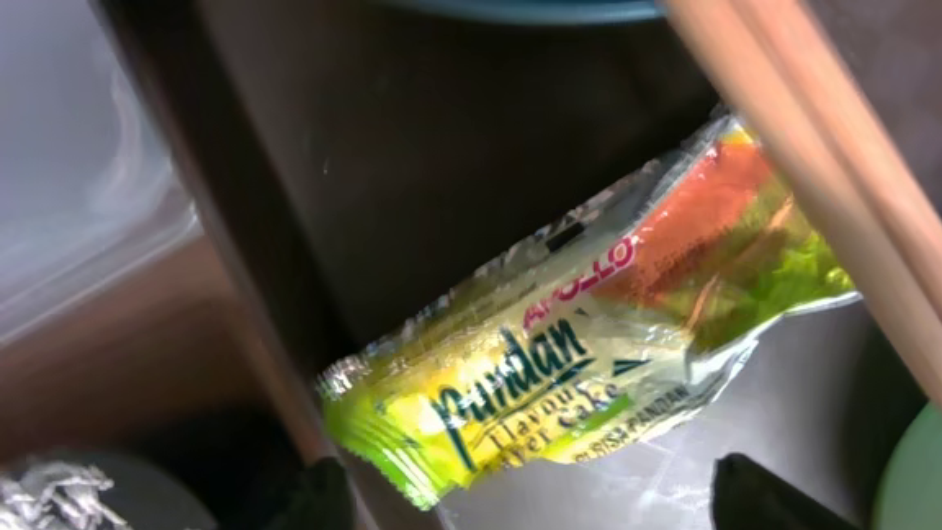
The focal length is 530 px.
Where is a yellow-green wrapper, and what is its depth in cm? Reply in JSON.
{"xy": [591, 341], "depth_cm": 12.7}
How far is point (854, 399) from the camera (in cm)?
13.5
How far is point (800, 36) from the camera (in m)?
0.062
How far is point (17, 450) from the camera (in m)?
0.148
